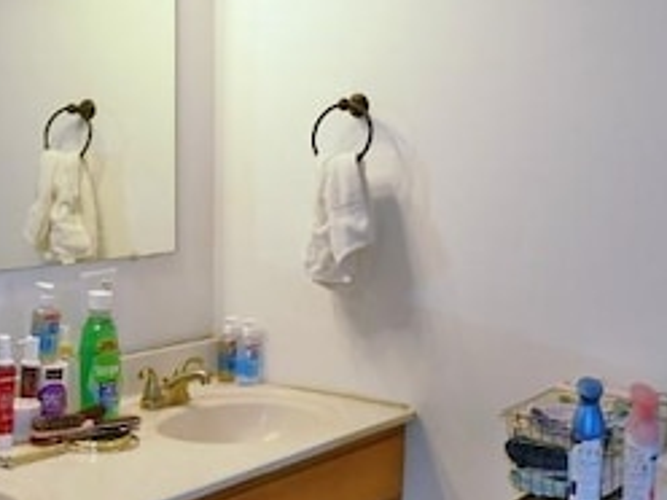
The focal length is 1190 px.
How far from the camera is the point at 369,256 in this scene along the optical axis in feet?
8.65

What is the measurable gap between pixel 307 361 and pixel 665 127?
3.15ft

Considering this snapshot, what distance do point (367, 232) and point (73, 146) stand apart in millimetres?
644

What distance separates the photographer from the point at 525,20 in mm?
2415

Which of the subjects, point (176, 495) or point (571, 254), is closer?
point (176, 495)

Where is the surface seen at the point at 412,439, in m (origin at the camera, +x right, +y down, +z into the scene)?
(0.17, 0.42, 2.61)

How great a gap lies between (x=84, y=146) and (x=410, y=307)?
30.7 inches

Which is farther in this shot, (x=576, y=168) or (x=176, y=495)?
(x=576, y=168)

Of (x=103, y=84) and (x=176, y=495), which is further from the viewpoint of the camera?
(x=103, y=84)

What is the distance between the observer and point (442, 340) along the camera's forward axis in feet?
8.39

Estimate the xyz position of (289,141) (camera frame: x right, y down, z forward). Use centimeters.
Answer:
(-10, -25, 272)

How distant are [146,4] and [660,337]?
51.4 inches

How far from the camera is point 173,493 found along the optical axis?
192 cm

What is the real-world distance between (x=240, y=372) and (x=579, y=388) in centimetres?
94

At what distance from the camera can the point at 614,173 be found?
7.70ft

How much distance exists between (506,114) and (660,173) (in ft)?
1.10

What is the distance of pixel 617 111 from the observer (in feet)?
7.66

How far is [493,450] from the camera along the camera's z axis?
2.52 meters

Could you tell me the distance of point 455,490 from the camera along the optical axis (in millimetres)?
2567

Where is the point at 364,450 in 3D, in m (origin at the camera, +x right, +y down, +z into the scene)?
(0.06, 0.42, 2.46)

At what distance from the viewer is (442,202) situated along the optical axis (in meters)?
2.54
